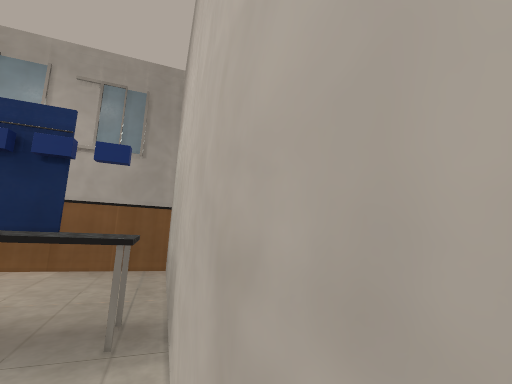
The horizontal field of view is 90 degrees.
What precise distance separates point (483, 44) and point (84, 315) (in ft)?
11.27

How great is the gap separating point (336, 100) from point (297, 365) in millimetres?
258

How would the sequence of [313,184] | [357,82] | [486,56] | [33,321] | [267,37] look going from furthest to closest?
[33,321] > [267,37] > [313,184] > [357,82] > [486,56]

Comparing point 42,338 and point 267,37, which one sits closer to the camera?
point 267,37

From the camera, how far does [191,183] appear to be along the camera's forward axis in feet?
5.09

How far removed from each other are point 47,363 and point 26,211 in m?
1.31

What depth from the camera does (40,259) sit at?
4510mm

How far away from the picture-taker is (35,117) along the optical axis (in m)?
2.40

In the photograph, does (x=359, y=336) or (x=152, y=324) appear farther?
(x=152, y=324)

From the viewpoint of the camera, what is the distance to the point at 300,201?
0.28 metres

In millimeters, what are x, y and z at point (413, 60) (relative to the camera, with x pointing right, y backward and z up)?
(99, -160, 83)

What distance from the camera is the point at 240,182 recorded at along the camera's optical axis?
1.681 ft

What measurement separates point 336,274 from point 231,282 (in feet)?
1.10

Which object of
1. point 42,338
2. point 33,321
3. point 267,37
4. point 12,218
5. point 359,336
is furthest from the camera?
point 33,321

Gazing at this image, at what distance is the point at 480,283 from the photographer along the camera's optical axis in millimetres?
116

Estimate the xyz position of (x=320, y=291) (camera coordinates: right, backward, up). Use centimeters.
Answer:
(5.8, -22.8, -8.9)

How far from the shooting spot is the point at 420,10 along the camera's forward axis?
0.16 m

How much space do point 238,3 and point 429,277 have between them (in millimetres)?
822

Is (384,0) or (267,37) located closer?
(384,0)

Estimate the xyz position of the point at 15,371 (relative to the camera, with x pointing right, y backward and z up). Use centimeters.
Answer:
(-156.7, -165.7, -117.0)

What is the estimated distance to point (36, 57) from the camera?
4.81 meters

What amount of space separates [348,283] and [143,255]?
5.53 metres

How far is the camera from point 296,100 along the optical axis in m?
0.31
